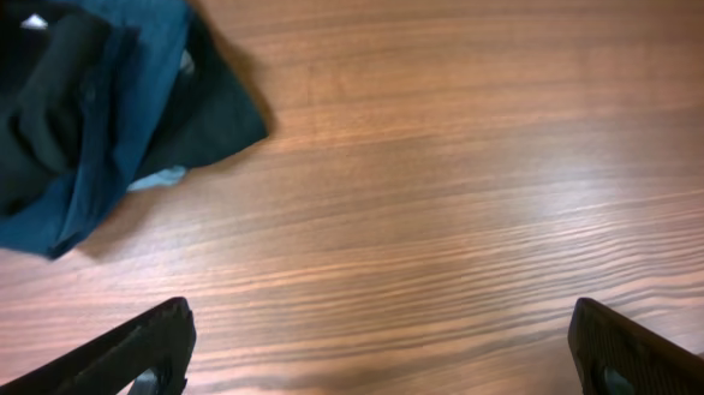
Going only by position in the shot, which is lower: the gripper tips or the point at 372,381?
the point at 372,381
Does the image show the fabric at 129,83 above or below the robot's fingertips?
above
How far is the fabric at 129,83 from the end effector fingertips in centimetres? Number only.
34.7
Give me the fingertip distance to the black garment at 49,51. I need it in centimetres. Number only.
33.1
